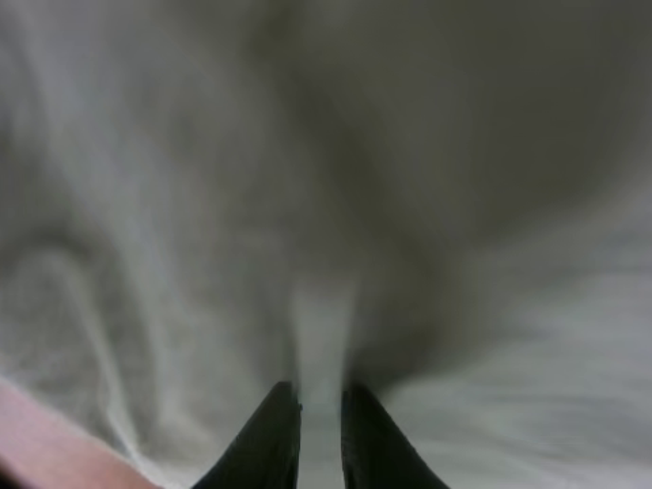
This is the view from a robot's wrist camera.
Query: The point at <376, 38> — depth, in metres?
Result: 0.074
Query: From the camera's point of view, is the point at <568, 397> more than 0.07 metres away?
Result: Yes
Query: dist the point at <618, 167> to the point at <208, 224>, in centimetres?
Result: 8.4
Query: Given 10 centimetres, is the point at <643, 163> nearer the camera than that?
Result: Yes
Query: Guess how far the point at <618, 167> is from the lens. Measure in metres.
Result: 0.073
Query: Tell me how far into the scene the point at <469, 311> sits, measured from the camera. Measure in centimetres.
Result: 9.4
